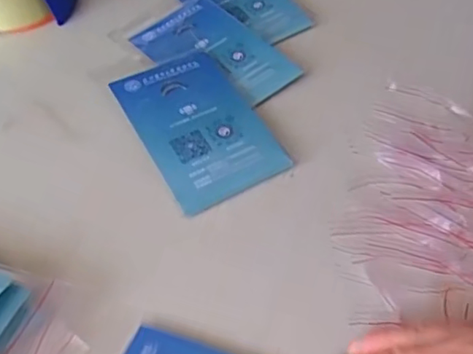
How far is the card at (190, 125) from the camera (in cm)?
42.2
